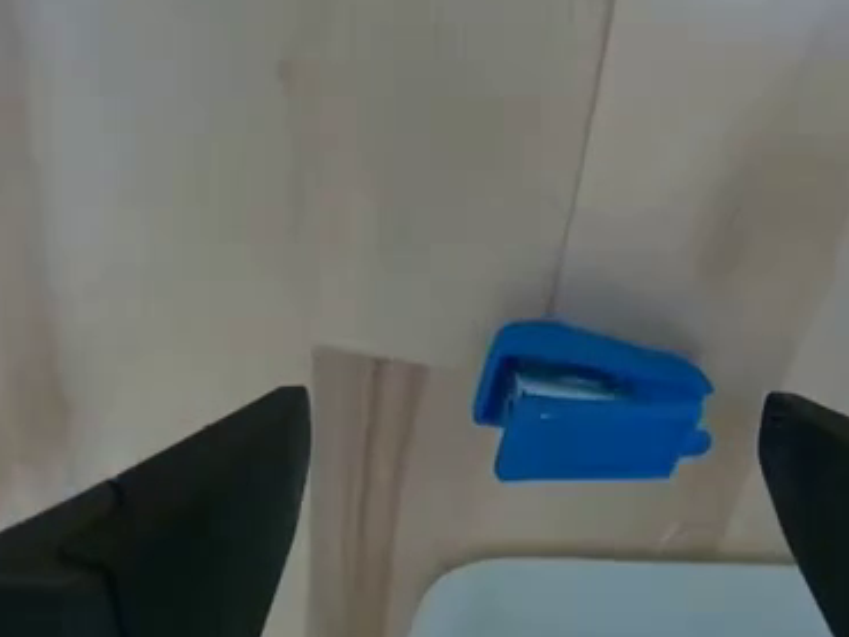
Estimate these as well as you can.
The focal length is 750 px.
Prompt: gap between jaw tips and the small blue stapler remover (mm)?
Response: 12 millimeters

